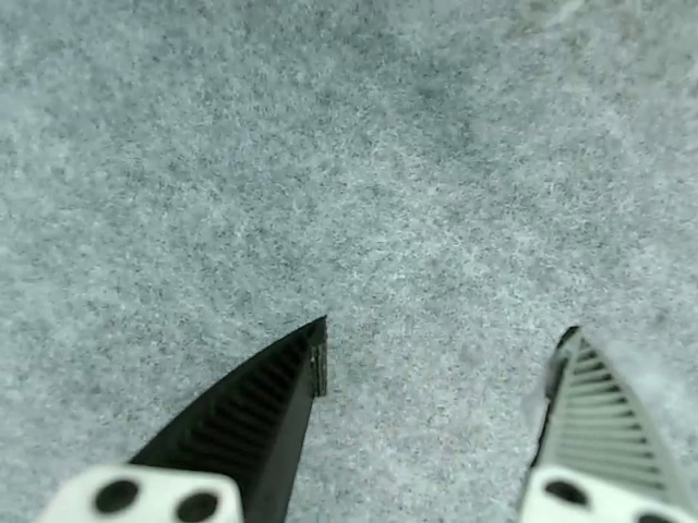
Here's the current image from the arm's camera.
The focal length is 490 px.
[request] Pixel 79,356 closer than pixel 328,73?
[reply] No.
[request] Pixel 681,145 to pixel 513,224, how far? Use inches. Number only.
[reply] 2.2
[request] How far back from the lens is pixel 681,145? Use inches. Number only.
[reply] 6.0
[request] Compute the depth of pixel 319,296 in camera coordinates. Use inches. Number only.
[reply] 6.6
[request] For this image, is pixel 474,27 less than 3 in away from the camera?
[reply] No.
